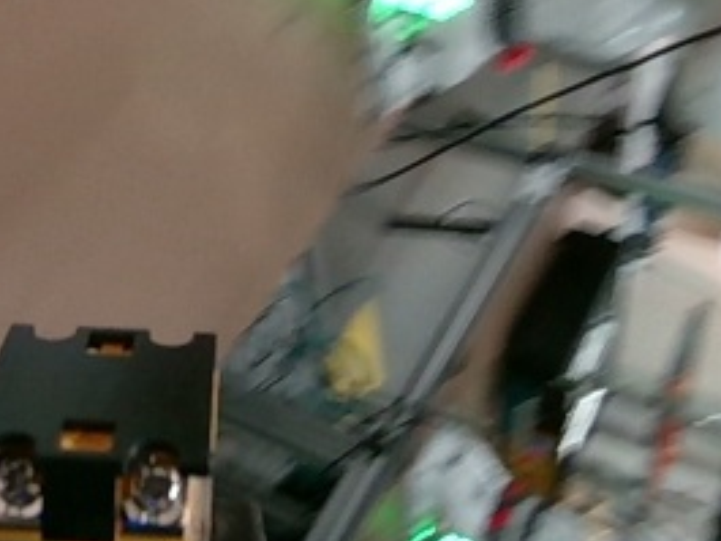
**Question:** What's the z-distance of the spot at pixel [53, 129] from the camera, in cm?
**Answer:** 66.8 cm

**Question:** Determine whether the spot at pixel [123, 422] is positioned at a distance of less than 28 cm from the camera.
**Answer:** Yep

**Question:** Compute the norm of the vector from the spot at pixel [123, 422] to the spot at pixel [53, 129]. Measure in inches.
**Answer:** 22.8 in

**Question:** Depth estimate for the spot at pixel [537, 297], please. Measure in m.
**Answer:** 2.102 m

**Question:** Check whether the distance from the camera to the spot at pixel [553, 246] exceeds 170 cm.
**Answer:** Yep

